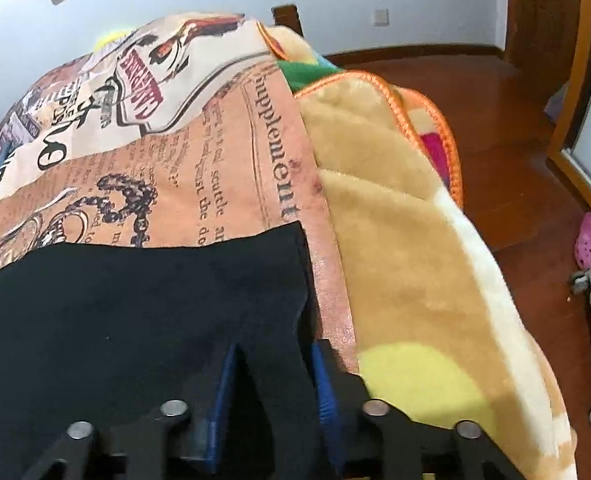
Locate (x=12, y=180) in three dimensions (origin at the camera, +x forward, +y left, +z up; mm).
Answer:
(269, 354, 91)

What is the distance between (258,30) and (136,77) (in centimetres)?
19.7

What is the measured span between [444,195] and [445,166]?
4.7 centimetres

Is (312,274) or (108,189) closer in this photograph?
(312,274)

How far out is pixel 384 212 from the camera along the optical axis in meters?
0.157

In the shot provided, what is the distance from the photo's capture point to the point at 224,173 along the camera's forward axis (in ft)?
0.637

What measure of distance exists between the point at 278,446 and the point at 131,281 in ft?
0.398

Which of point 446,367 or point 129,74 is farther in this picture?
point 129,74

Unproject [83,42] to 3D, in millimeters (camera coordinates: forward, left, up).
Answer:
(977, 940, 963)

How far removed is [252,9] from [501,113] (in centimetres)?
119.9

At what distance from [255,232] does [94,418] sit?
0.125 meters

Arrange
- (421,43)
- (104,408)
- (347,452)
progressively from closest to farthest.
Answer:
(347,452), (104,408), (421,43)

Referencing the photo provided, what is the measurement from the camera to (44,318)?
0.459 ft

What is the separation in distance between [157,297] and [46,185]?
0.220m

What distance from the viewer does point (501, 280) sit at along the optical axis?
0.134 metres

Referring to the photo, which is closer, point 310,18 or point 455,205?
point 455,205

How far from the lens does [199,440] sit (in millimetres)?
65

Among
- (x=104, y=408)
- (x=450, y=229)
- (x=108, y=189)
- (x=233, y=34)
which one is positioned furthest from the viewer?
(x=233, y=34)

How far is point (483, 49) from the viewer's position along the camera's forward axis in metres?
1.457

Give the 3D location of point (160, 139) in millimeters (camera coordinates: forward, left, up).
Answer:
(255, 120, 95)

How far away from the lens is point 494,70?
4.378 feet

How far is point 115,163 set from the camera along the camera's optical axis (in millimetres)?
246

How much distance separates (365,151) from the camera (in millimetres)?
179
